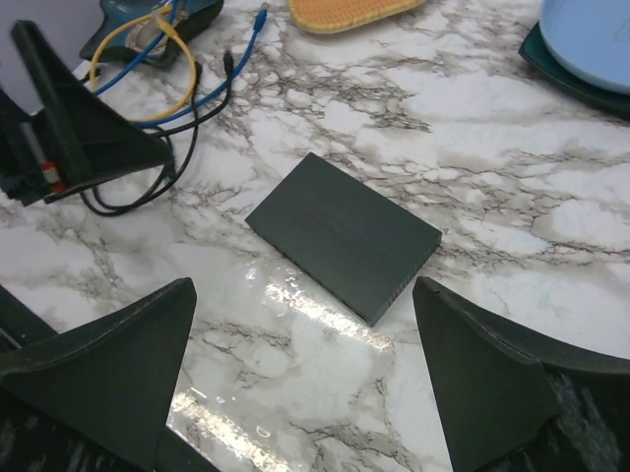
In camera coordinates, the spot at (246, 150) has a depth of 0.449 m.
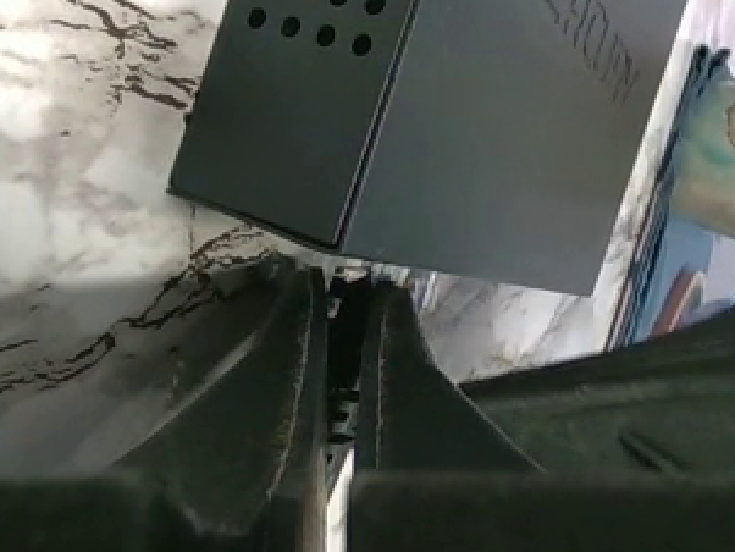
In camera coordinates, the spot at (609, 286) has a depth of 0.414 m.
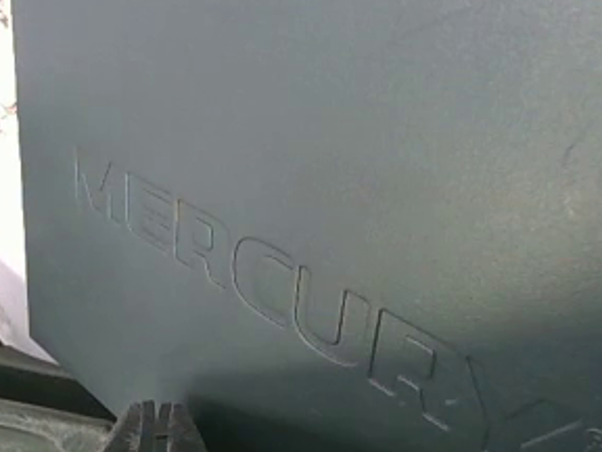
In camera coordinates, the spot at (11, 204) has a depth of 0.243 m.
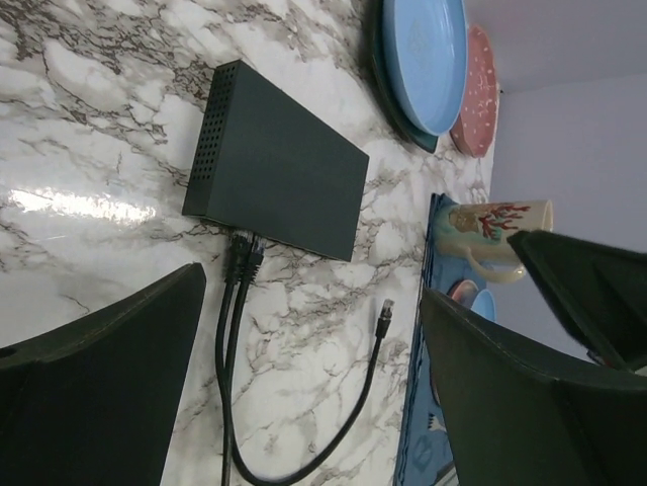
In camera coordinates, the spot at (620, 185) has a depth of 0.689 m.
